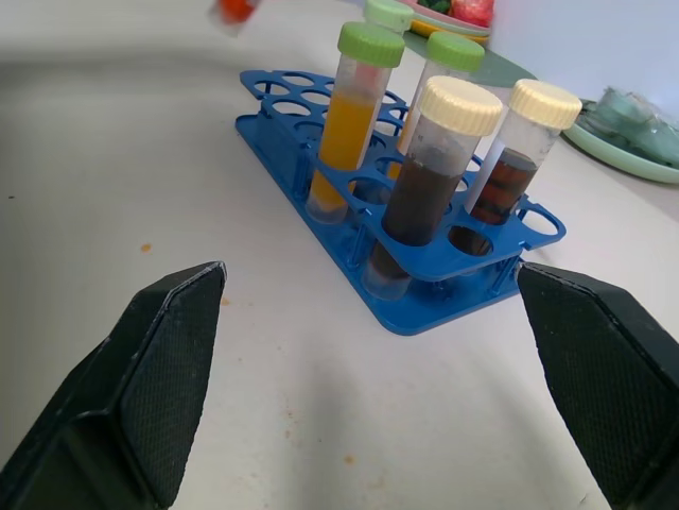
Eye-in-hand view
(1) Estimate depth: pixel (305, 245).
A: 10in B: 6in C: 19in
Solution: A: 10in
(2) What is the distance between the camera and pixel (444, 88)?
A: 22in B: 15in C: 7in D: 10in
Solution: C: 7in
(3) Camera-to-pixel (323, 422) range?
A: 3in B: 7in
Solution: B: 7in
(4) Could you estimate how far pixel (412, 373) is from the camera?
A: 8in B: 2in C: 16in D: 4in
Solution: A: 8in
